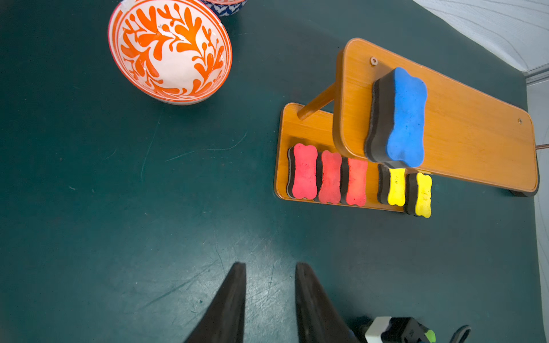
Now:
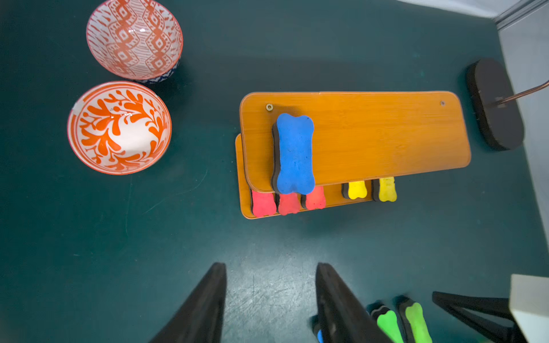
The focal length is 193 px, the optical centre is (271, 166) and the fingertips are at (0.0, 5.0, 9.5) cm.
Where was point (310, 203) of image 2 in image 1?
[351, 197]
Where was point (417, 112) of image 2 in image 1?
[499, 121]
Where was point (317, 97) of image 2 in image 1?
[418, 69]
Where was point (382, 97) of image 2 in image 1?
[473, 94]
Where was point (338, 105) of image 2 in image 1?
[436, 87]
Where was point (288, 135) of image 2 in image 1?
[403, 92]
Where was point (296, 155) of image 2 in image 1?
[408, 118]
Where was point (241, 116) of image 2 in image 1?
[345, 60]
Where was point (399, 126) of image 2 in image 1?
[483, 129]
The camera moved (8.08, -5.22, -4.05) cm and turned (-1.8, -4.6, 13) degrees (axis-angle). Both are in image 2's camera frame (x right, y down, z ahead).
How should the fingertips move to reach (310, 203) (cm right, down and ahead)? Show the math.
Same point in image 1: (351, 197)
Lens distortion: small
With the camera's turn undone = (351, 197) rotated by (1.8, 4.6, -13) degrees = (374, 171)
Shift in x = 374 - 310 = 64 px
Pixels from centre = 374 - 271 = 103 px
Depth = (focal length * move right - pixels from centre * move ahead) / shift = (193 * 8.08 - 103 * (-4.05)) / 64 = (1559.44 - (-417.15)) / 64 = 1976.59 / 64 = 30.9 cm
Right of the camera ~ 6.2 cm
Down from the camera ~ 5.5 cm
Offset = (right, down, depth) - fingertips = (6.2, 5.5, 30.9) - (0.0, 5.0, 9.5) = (6.2, 0.5, 21.4) cm
Between the fingers? no
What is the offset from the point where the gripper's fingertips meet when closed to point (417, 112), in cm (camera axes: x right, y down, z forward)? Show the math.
Same point in image 1: (499, 121)
Lens distortion: small
With the camera's turn undone = (499, 121) rotated by (1.8, 4.6, -13) degrees = (524, 51)
Shift in x = 524 - 417 = 107 px
Pixels from centre = 524 - 271 = 253 px
Depth = (focal length * move right - pixels from centre * move ahead) / shift = (193 * 8.08 - 253 * (-4.05)) / 107 = (1559.44 - (-1024.65)) / 107 = 2584.09 / 107 = 24.2 cm
Right of the camera ~ 18.4 cm
Down from the camera ~ -6.3 cm
Offset = (right, down, depth) - fingertips = (18.4, -6.3, 24.2) - (0.0, 5.0, 9.5) = (18.4, -11.3, 14.7) cm
Between the fingers? no
